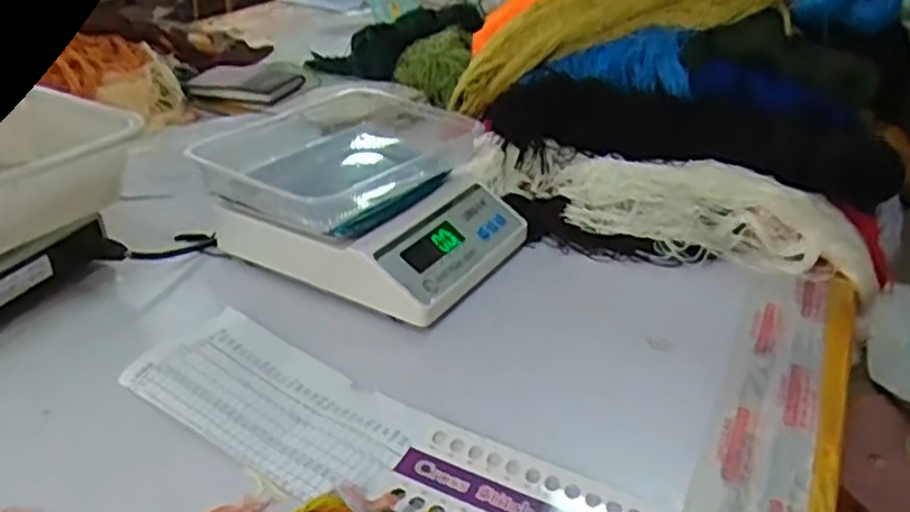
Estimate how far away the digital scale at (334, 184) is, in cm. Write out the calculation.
Endpoints: (191, 143), (504, 262)
True span ≈ 32.1 cm
Span in the image = √((504 − 191)² + (262 − 143)²) = 335 px
Focal length ≈ 750 px
Distance from the camera = focal length × true span ÷ span in the image = 750 × 32.1 ÷ 335 = 71.9 cm
